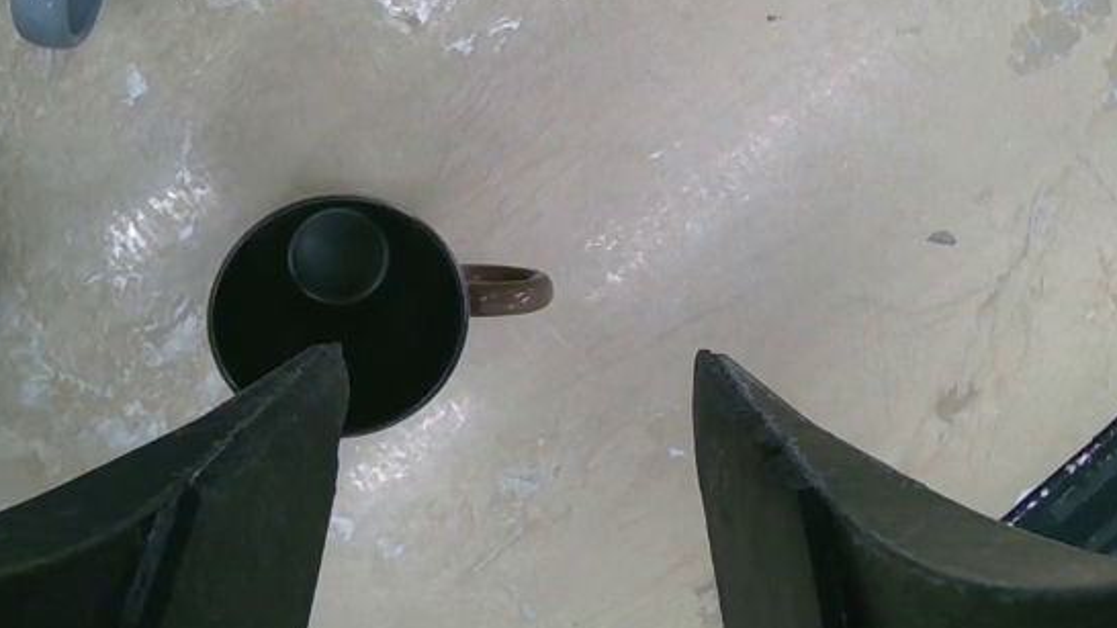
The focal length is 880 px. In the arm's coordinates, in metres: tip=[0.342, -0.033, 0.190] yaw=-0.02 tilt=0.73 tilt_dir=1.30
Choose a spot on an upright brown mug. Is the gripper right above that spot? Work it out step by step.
Upright brown mug: at (340, 322)
Where the gripper would land: (456, 268)
Gap right in the image ≈ -0.032 m
Gap up in the image ≈ -0.019 m
Image right, in the arm's axes = (cos(yaw), sin(yaw)) = (cos(-0.02), sin(-0.02)) = (1.000, -0.020)
Image up, in the arm's axes = (-sin(yaw), cos(yaw)) = (0.020, 1.000)
Move = gap right × image right + gap up × image up = -0.032 × (1.000, -0.020) + (-0.019) × (0.020, 1.000) = (-0.032, -0.018) m
Goal = tip + move = (0.342, -0.033) + (-0.032, -0.018) = (0.310, -0.051) m
Distance to move = √((-0.032)² + (-0.018)²) = 0.037 m
Lined up (within 0.02 m)? 0.037 ≥ 0.02, so no
